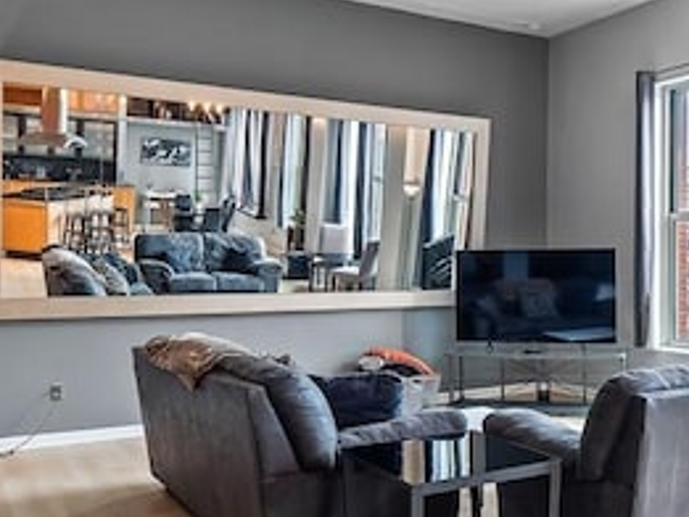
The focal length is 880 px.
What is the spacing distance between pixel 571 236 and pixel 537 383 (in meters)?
1.30

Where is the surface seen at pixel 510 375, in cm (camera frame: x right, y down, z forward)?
(139, 98, 716)

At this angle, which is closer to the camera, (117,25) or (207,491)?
(207,491)

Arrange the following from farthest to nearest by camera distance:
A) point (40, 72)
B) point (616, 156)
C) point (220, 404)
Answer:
point (616, 156) → point (40, 72) → point (220, 404)

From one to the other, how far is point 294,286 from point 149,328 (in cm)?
101

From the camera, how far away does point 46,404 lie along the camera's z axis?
5.78 meters

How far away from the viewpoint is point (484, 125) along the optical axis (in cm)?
698

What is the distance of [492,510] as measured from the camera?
393 cm

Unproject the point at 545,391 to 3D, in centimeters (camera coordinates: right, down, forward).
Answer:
(155, 103, 656)

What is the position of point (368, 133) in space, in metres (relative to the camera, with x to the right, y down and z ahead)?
(0.20, -0.92, 6.59)

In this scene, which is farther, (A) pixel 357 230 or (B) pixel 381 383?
(A) pixel 357 230

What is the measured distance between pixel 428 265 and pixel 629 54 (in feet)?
7.46

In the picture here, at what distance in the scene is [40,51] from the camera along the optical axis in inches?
230

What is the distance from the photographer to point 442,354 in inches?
272

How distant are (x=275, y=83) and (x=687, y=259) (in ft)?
10.7

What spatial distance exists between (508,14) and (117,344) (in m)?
3.82

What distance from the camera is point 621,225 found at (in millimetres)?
6666

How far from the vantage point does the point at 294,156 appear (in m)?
6.36

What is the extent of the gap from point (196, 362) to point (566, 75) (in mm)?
4918

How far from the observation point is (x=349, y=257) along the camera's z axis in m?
6.54

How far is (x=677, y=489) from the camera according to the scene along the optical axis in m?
2.74

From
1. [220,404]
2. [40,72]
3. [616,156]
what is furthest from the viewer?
[616,156]

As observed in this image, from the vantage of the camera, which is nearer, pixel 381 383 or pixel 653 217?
pixel 381 383
